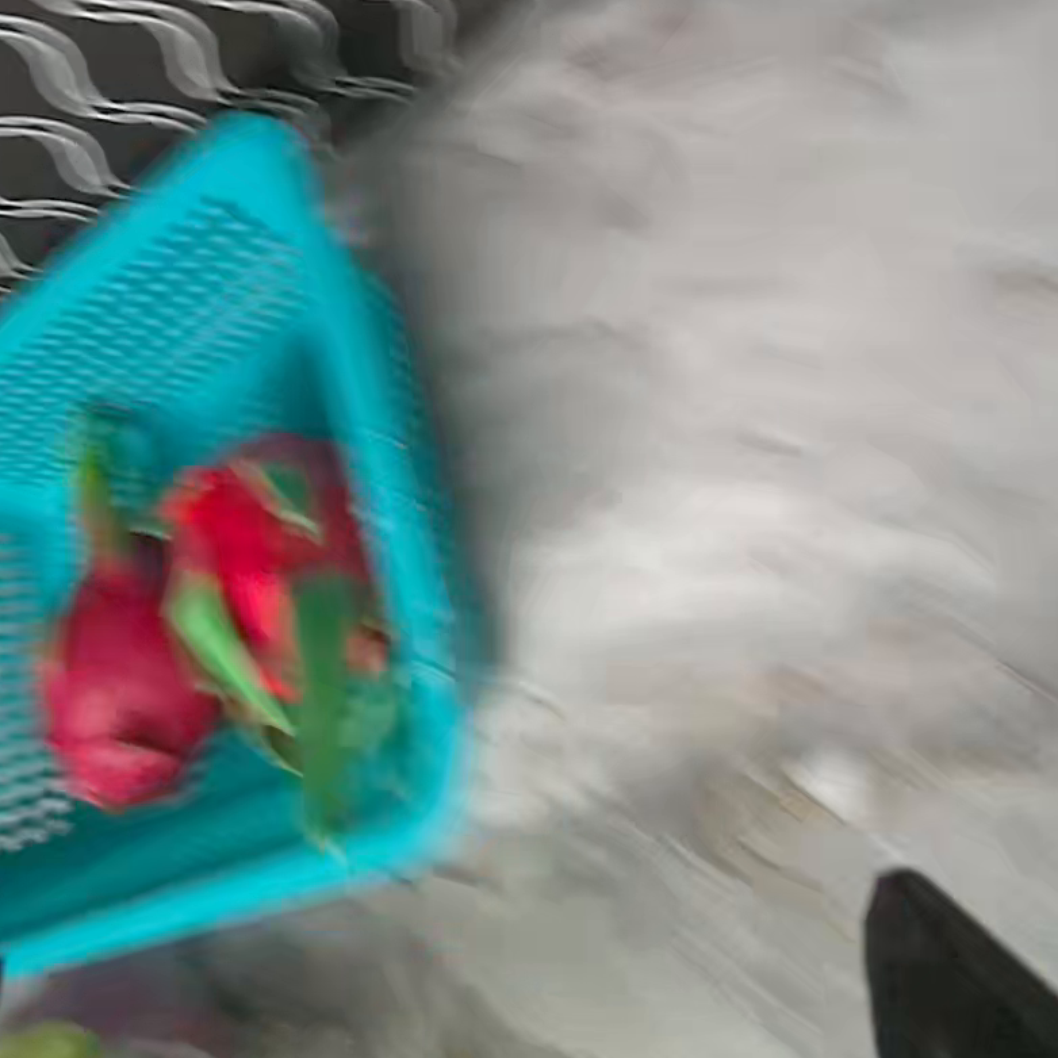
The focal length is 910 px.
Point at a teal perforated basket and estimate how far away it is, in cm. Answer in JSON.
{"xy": [210, 322], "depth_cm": 45.9}
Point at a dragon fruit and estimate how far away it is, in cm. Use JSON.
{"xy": [129, 712], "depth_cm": 40.3}
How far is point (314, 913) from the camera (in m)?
0.426
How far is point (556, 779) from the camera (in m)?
0.372
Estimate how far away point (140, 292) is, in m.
0.428
